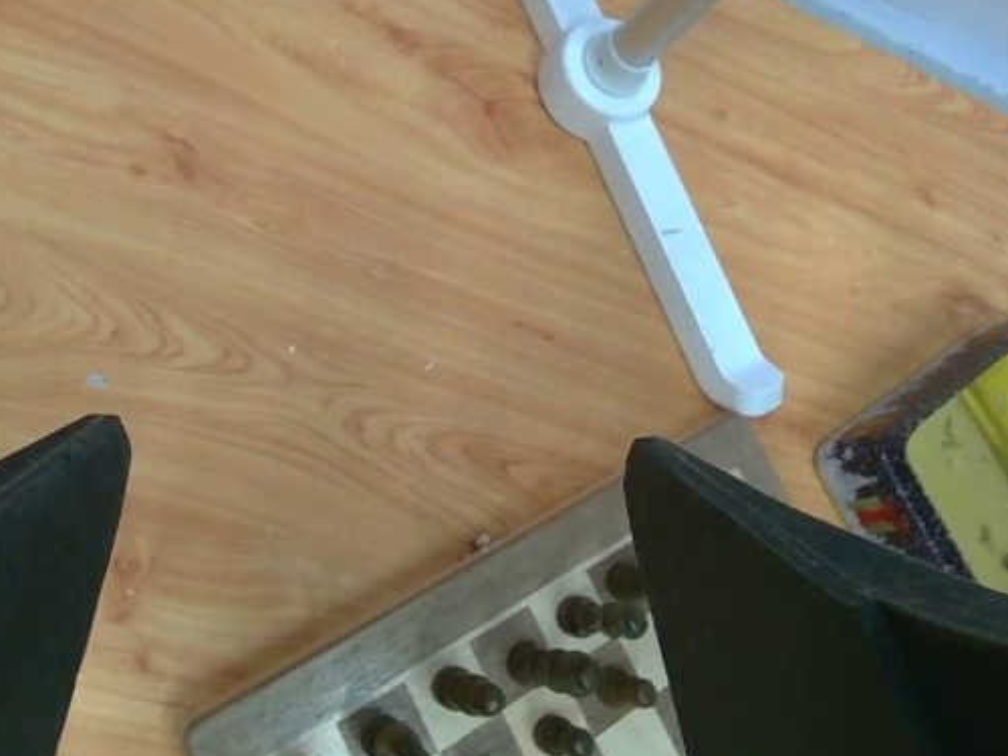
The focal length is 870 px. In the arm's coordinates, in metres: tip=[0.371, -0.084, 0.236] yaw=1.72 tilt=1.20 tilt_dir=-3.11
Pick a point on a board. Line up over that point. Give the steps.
Board: at (299, 722)
Spot straight below the gripper: (208, 543)
Gap right in the image ~ 0.036 m
Gap up in the image ~ -0.065 m
Image right, in the arm's axes = (cos(yaw), sin(yaw)) = (cos(1.72), sin(1.72)) = (-0.149, 0.989)
Image up, in the arm's axes = (-sin(yaw), cos(yaw)) = (-0.989, -0.149)
Move = gap right * image right + gap up * image up = 0.036 * (-0.149, 0.989) + (-0.065) * (-0.989, -0.149) = (0.059, 0.045) m
New position = tip + move = (0.371, -0.084) + (0.059, 0.045) = (0.430, -0.039) m
Length of the move = sqrt(0.059**2 + 0.045**2) = 0.074 m
Lined up to begin with (within 0.02 m)? 0.074 >= 0.02, so no
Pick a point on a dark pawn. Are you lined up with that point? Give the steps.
Dark pawn: at (464, 692)
Spot straight below the gripper: (208, 543)
Gap right in the image ~ 0.097 m
Gap up in the image ~ -0.054 m
Image right, in the arm's axes = (cos(yaw), sin(yaw)) = (cos(1.72), sin(1.72)) = (-0.149, 0.989)
Image up, in the arm's axes = (-sin(yaw), cos(yaw)) = (-0.989, -0.149)
Move = gap right * image right + gap up * image up = 0.097 * (-0.149, 0.989) + (-0.054) * (-0.989, -0.149) = (0.039, 0.104) m
New position = tip + move = (0.371, -0.084) + (0.039, 0.104) = (0.410, 0.020) m
Length of the move = sqrt(0.039**2 + 0.104**2) = 0.111 m
Lined up (within 0.02 m)? 0.111 >= 0.02, so no
